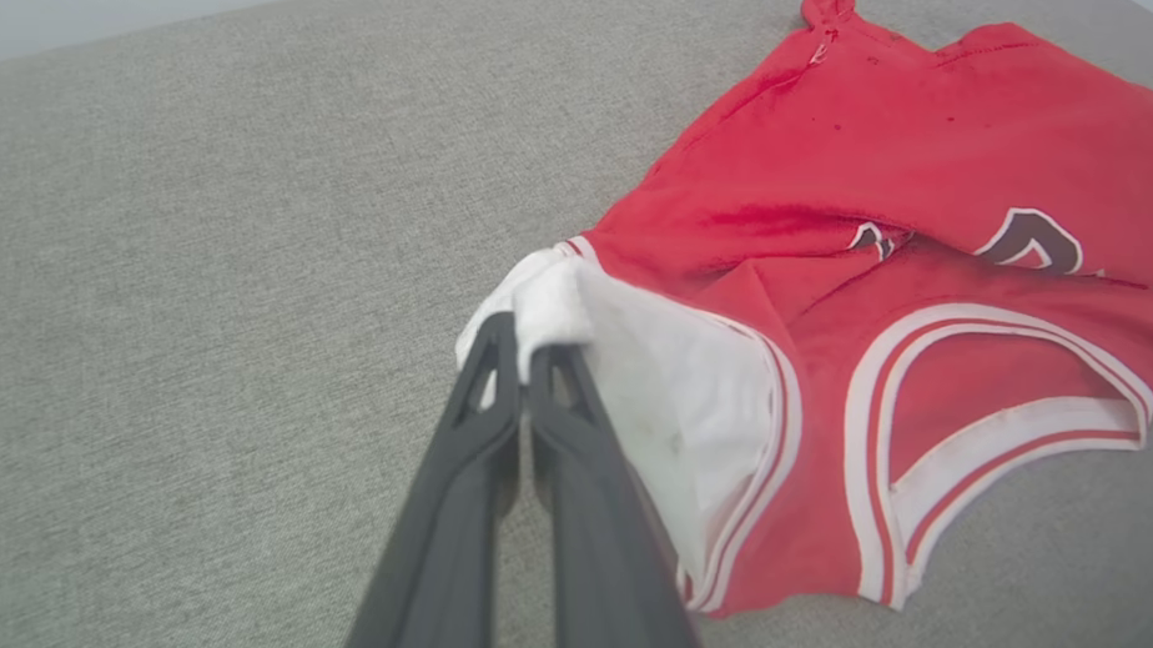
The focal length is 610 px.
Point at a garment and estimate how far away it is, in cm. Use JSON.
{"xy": [876, 314], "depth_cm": 24.9}
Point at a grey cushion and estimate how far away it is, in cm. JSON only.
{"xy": [139, 249], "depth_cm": 25.0}
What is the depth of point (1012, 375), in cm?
24.0
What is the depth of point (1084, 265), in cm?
25.5
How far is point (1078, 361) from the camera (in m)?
0.24
